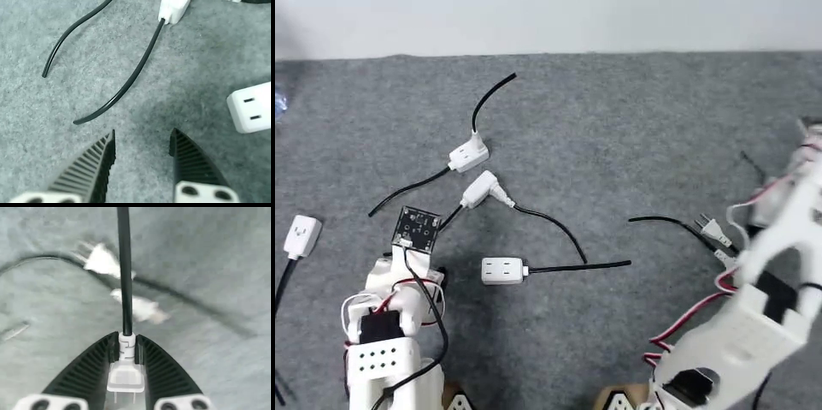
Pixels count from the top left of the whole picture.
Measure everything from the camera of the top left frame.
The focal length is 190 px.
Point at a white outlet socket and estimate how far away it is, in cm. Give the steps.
Pixel: (253, 111)
Opposite edges: (247, 87), (258, 130)
Size in pixels = sqrt((258 - 247)^2 + (130 - 87)^2) = 44 px
True size ≈ 3.0 cm
Distance = focal length * true size / size in pixels = 190 * 3.0 / 44 = 13.0 cm
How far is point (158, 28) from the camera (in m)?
0.16
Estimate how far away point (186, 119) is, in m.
0.15
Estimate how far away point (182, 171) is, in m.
0.09
